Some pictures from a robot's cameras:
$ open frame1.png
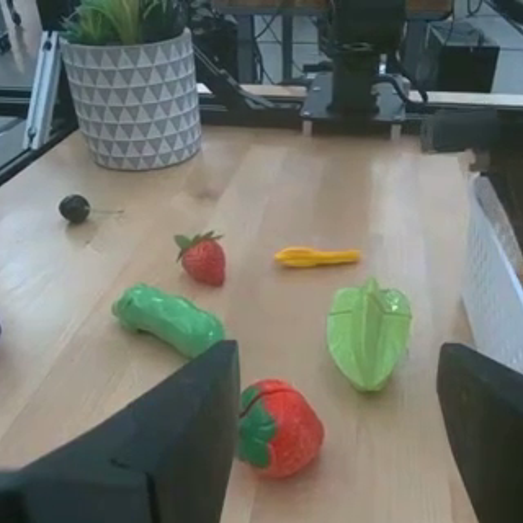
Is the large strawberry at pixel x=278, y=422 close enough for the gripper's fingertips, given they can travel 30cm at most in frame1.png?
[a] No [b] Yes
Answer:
[b] Yes
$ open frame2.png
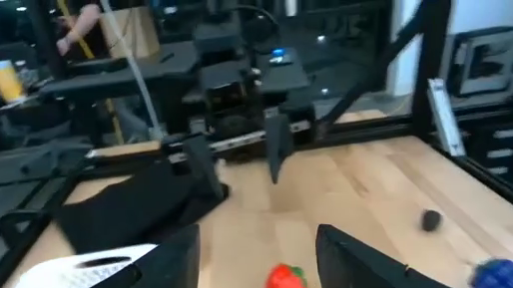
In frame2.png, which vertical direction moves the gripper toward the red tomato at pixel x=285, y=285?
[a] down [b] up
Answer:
[a] down
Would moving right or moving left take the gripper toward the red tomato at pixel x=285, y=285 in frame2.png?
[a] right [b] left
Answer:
[a] right
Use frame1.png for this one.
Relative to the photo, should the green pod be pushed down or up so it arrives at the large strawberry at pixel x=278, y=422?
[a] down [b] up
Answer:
[a] down
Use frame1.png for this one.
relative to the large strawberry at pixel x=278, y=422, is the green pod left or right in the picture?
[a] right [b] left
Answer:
[b] left
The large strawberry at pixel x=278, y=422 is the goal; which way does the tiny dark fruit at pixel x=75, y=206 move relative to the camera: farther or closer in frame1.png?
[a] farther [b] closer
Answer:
[b] closer
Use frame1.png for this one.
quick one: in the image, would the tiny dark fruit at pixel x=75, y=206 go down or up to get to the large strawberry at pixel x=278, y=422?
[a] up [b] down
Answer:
[b] down
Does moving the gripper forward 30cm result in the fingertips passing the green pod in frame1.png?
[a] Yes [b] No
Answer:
[a] Yes
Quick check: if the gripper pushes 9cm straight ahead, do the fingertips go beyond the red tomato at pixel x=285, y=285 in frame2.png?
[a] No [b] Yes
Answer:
[a] No
